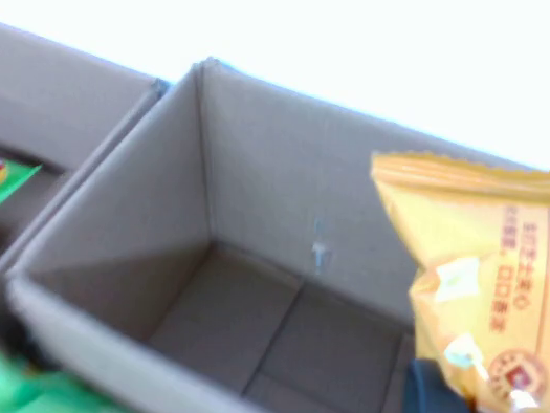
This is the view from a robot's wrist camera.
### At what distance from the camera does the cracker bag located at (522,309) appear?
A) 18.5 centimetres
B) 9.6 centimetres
B) 9.6 centimetres

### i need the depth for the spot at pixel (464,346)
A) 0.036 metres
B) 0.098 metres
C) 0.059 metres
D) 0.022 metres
B) 0.098 metres

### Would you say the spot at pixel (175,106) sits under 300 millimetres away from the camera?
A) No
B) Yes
A) No

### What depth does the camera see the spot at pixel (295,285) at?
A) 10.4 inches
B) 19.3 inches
B) 19.3 inches

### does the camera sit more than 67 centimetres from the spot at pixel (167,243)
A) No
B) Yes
A) No

